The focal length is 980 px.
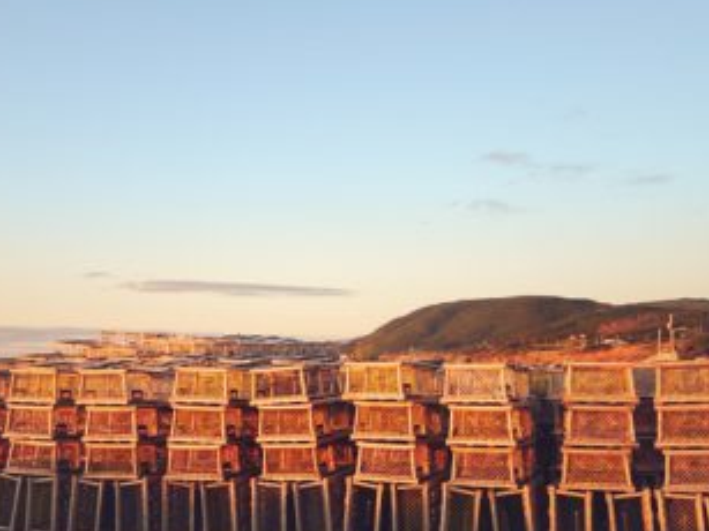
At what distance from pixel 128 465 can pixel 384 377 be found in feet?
20.5

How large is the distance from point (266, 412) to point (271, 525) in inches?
101

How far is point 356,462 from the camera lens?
72.6 feet

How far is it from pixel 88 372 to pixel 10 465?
9.42 feet

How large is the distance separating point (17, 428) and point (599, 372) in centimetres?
1334

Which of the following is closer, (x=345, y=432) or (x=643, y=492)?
(x=643, y=492)

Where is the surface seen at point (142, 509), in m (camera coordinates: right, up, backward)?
(-4.82, -5.51, -22.10)

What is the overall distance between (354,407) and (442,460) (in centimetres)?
242

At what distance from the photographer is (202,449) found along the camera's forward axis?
2210 cm

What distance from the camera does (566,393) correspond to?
815 inches

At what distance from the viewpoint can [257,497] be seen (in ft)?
72.0

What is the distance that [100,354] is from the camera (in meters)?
38.6

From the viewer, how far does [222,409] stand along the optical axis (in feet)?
72.4

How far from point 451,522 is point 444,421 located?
3242 millimetres

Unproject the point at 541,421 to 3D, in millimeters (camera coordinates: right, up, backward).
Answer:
(4254, -3577, -23336)

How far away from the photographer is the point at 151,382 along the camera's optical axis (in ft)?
85.3

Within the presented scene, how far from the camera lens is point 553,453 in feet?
76.0

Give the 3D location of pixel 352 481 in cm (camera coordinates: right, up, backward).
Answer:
(-9, -466, -2154)

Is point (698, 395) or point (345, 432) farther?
point (345, 432)

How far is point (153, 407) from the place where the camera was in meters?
24.0
